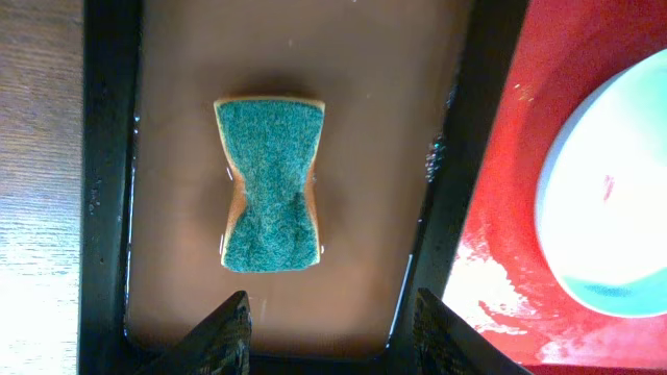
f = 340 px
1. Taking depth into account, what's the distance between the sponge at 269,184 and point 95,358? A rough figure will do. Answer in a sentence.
The sponge at 269,184 and point 95,358 sit about 13 cm from each other.
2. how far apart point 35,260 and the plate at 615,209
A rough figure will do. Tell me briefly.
From point 35,260 to the plate at 615,209 it is 37 cm.
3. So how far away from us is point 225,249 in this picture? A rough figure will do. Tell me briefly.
The depth of point 225,249 is 18 cm.
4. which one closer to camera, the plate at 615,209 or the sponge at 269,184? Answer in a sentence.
Out of the plate at 615,209 and the sponge at 269,184, closest to the camera is the sponge.
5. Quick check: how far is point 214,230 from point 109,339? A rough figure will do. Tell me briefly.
From point 214,230 to point 109,339 it is 8 cm.
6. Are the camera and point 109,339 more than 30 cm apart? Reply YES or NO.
NO.
